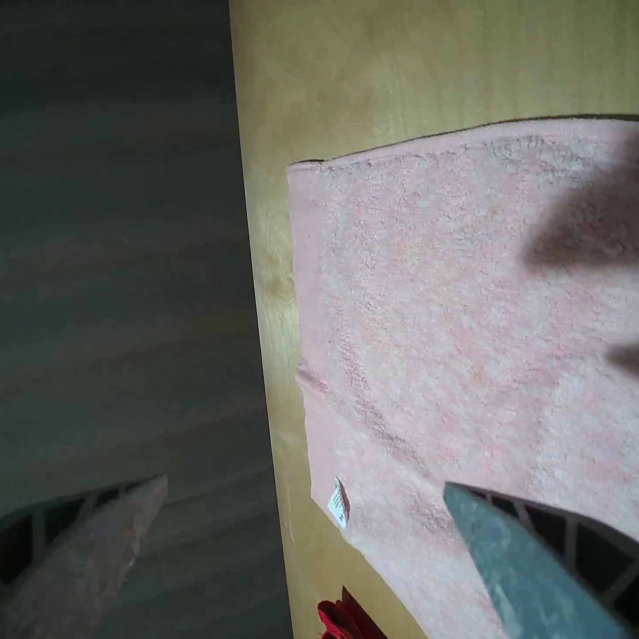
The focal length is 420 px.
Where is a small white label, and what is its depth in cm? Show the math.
Location: (338, 505)
Opposite edges: (338, 479), (338, 523)
Apparent span = 523 - 479 = 44 px
True span: about 4.2 cm
Depth = focal length * true span / apparent span = 420 * 4.2 / 44 = 40.1 cm
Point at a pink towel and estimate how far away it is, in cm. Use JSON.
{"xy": [601, 319], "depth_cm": 14.1}
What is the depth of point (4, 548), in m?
0.069
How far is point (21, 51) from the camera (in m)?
0.636
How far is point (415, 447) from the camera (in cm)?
26.4
